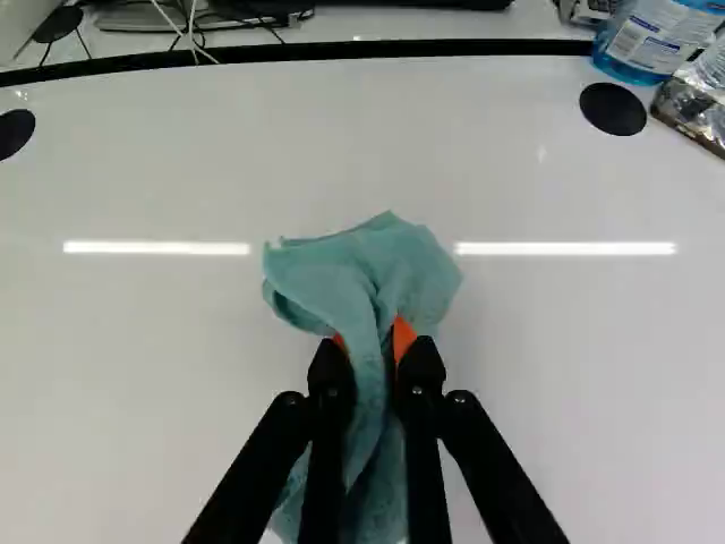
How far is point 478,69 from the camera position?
36.9 centimetres

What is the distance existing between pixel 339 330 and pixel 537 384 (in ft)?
0.75

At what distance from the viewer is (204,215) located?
31.1 cm

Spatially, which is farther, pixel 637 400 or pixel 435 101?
pixel 435 101

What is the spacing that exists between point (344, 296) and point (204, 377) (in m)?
0.21

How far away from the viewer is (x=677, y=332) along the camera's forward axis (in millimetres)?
273

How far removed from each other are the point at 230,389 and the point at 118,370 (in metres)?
0.12

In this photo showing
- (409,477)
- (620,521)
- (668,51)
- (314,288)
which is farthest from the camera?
(668,51)

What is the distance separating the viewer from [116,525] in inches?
8.77

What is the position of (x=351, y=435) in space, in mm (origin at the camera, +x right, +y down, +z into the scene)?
(-9, 67, 118)

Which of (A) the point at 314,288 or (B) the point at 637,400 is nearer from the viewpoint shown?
(A) the point at 314,288

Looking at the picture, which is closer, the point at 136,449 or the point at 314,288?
the point at 314,288

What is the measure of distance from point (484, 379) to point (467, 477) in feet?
0.55

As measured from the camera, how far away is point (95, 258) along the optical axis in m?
0.30

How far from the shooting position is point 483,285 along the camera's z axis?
0.29m

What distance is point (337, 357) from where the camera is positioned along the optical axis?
131mm

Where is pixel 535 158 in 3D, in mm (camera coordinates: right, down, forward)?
(200, -153, 331)

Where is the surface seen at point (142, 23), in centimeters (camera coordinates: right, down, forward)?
(-34.2, -38.3, 38.0)

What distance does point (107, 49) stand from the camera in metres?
0.38

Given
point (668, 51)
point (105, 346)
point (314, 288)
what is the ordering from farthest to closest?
point (668, 51), point (105, 346), point (314, 288)

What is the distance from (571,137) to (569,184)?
0.231 feet

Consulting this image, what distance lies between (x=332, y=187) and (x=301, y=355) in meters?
0.19

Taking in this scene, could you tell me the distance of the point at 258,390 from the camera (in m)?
0.26
